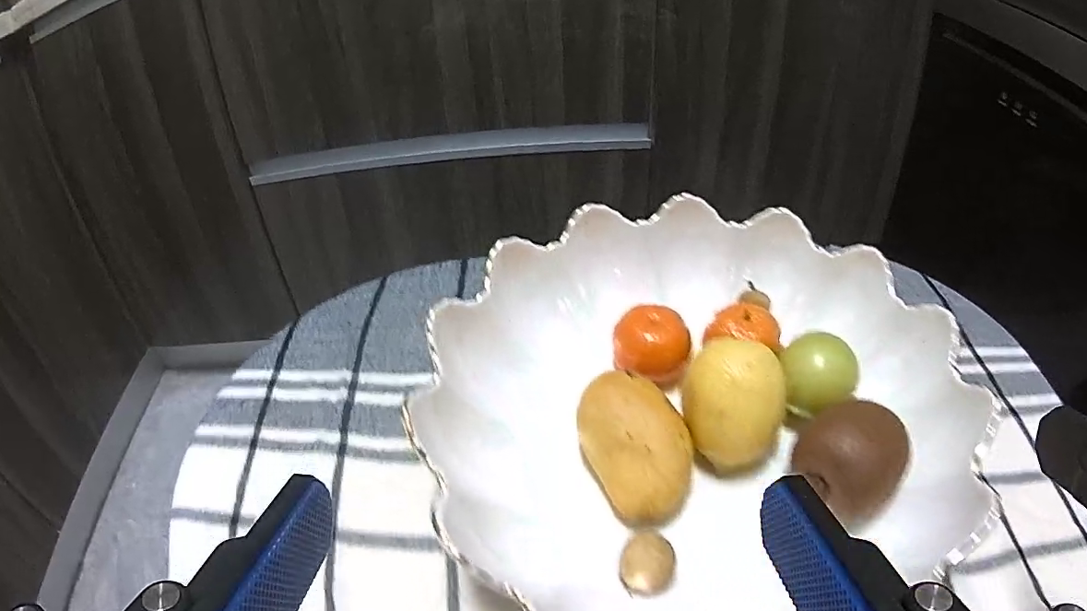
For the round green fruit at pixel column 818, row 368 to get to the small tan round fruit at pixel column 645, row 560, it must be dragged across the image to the left.
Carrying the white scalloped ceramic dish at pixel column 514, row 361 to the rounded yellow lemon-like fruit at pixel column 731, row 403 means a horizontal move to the right in the frame.
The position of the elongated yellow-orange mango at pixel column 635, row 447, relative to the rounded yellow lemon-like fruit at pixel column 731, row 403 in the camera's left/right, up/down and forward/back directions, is 4.4 centimeters left, 2.0 centimeters down and 0.3 centimeters forward.
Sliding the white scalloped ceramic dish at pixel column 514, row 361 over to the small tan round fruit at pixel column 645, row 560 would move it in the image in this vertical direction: down.
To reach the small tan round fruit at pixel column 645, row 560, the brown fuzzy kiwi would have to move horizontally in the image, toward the left.
